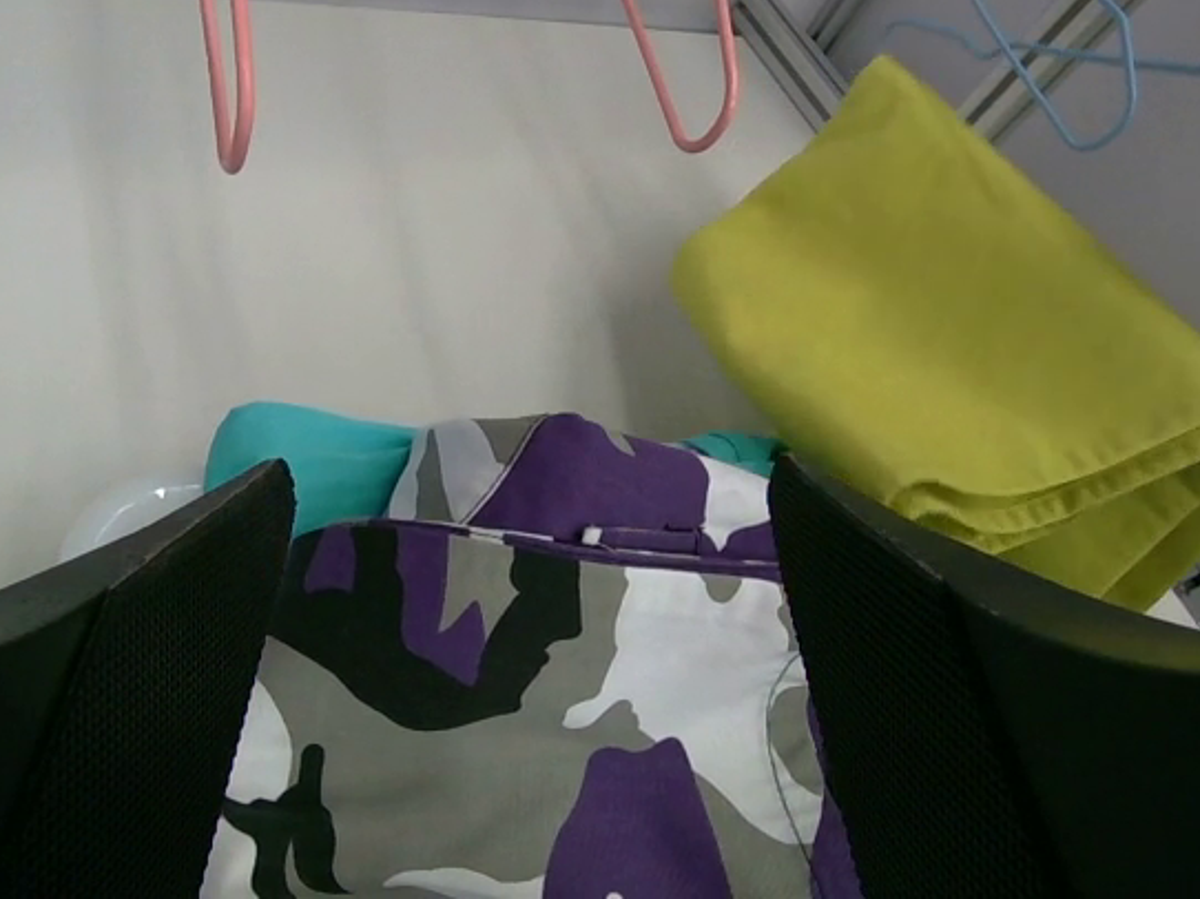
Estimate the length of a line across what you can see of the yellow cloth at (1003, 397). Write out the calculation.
Physical size ≈ 29.8 cm
Edges: (764, 181), (1190, 566)
Size in pixels = √((1190 - 764)² + (566 - 181)²) = 574 px
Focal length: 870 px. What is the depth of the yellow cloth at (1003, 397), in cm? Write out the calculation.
Distance from the camera = focal length · physical size / size in pixels = 870 · 29.8 / 574 = 45.2 cm
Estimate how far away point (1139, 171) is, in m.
0.731
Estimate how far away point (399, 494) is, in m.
0.334
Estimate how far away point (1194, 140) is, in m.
0.694
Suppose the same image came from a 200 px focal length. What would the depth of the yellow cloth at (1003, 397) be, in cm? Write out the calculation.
Distance from the camera = focal length · physical size / size in pixels = 200 · 29.8 / 574 = 10.4 cm
